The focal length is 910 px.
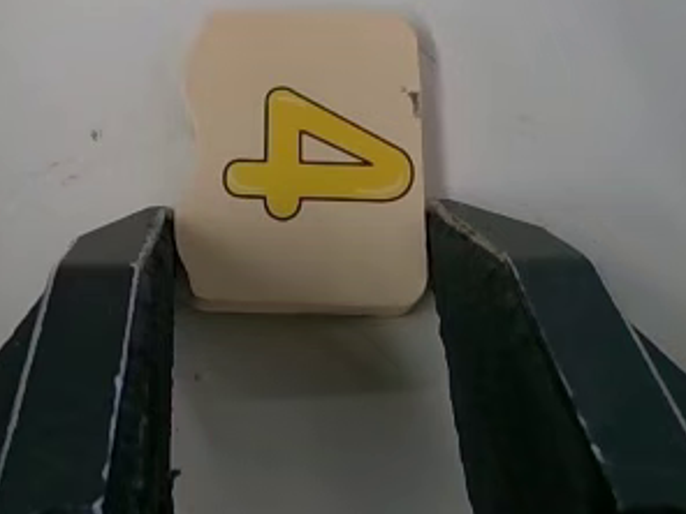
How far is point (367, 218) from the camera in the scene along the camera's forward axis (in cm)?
10.1

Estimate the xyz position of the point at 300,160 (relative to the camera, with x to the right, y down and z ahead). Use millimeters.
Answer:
(-5, -11, 101)

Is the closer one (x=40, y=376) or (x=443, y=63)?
(x=40, y=376)

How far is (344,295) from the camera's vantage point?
9.9 centimetres

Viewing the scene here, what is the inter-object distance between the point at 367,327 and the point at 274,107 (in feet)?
0.088

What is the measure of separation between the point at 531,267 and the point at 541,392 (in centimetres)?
1.4

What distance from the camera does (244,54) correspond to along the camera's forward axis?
0.343 feet

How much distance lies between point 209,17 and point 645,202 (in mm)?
54

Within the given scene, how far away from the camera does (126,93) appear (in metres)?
0.106

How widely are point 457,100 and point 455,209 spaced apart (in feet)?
0.050

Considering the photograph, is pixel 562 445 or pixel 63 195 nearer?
pixel 562 445

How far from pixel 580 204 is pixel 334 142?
0.029 meters

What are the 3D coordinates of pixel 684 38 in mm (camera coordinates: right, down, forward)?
(41, -27, 114)

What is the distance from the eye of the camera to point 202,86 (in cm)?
10.3

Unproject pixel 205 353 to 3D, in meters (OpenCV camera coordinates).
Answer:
(-0.015, 0.011, 0.099)

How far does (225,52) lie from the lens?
10.4 centimetres

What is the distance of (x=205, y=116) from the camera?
0.102m

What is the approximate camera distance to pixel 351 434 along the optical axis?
9.8cm

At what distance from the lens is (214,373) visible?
99mm

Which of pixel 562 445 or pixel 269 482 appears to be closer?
pixel 562 445

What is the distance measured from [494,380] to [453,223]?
2.0 cm
